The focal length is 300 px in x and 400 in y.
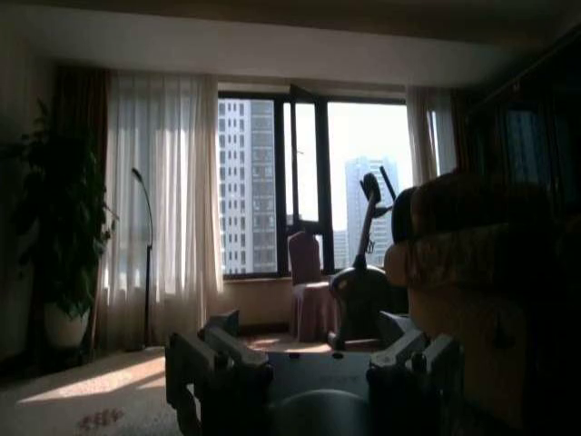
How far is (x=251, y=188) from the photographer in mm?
3816

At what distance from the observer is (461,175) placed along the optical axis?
6.349ft

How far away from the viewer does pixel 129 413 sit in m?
1.602

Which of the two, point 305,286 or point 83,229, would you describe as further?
point 305,286

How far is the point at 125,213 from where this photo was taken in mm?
3343

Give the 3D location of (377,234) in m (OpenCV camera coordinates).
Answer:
(1.092, 0.128, 3.899)

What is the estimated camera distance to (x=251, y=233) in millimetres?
3754

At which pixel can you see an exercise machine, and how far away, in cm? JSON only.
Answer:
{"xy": [363, 273], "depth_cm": 288.1}

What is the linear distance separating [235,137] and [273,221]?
37.61 inches

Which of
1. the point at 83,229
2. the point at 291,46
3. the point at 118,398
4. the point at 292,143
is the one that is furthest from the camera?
the point at 292,143

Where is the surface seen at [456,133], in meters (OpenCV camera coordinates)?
(2.227, -0.906, 4.052)

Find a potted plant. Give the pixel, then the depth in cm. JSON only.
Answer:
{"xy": [59, 236], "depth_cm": 246.5}

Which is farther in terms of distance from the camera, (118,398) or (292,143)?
(292,143)

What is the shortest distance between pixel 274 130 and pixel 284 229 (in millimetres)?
1006

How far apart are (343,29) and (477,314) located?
228.8 centimetres

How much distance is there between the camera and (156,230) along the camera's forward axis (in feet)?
11.010

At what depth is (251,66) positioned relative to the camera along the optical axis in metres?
3.441

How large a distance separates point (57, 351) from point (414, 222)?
2958 millimetres

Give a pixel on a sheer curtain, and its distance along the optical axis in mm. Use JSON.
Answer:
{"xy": [162, 208], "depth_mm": 3396}

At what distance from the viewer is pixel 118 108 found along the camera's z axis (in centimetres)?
345.2
